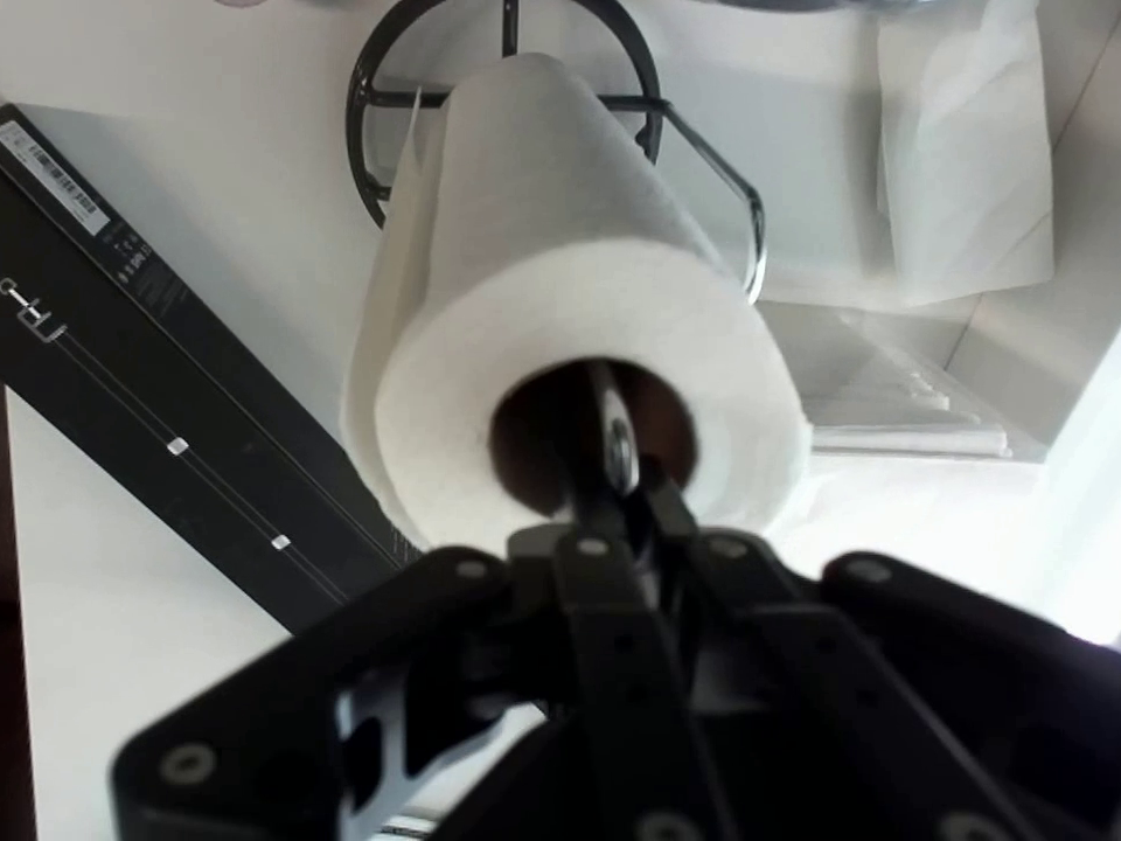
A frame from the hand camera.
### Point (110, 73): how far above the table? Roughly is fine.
~0 centimetres.

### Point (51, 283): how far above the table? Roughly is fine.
~6 centimetres.

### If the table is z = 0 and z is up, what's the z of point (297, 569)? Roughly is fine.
~6 centimetres.

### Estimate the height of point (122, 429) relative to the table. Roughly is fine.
~7 centimetres.

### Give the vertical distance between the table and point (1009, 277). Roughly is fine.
~3 centimetres.

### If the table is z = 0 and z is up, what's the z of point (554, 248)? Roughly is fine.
~34 centimetres.

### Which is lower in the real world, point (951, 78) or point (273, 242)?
Point (273, 242).

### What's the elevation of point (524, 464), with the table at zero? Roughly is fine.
~33 centimetres.

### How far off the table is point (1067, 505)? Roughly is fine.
~9 centimetres.

